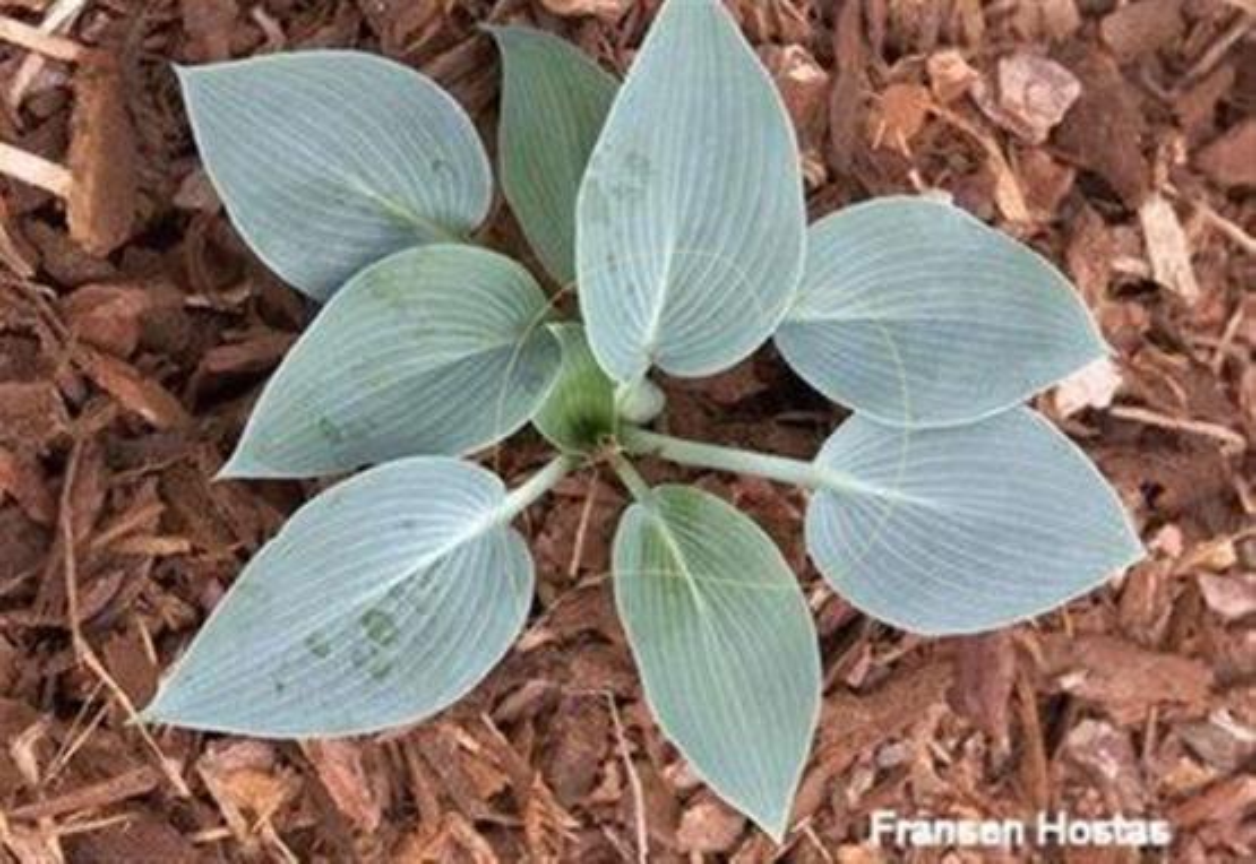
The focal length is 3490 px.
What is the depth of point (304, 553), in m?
1.092
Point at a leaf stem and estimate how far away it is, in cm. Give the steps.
Pixel: (720, 458)
Edges: (621, 437), (822, 478)
Size in the image = √((822 − 621)² + (478 − 437)²) = 205 px
Actual size ≈ 6.8 cm
Distance = focal length × actual size / size in the image = 3490 × 6.8 / 205 = 115.8 cm
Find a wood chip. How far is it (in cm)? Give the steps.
Pixel: (102, 161)
Edges: (100, 64), (102, 254)
Size in the image = √((102 − 100)² + (254 − 64)²) = 190 px
Actual size ≈ 6.2 cm
Distance = focal length × actual size / size in the image = 3490 × 6.2 / 190 = 113.9 cm
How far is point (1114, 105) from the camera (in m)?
1.218
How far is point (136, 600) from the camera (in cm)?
113.6
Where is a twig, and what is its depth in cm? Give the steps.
Pixel: (75, 627)
Edges: (71, 451), (179, 795)
Size in the image = √((179 − 71)² + (795 − 451)²) = 361 px
Actual size ≈ 11.7 cm
Distance = focal length × actual size / size in the image = 3490 × 11.7 / 361 = 113.1 cm
